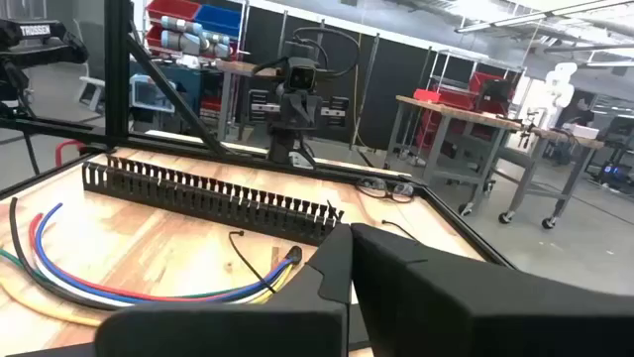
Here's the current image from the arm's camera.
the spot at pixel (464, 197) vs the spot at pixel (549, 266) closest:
spot at pixel (549, 266)
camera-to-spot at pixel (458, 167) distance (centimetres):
358
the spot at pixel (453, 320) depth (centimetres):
4
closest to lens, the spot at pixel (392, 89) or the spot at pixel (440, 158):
spot at pixel (440, 158)
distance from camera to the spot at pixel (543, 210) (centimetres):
389
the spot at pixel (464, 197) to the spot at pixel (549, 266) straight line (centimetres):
121
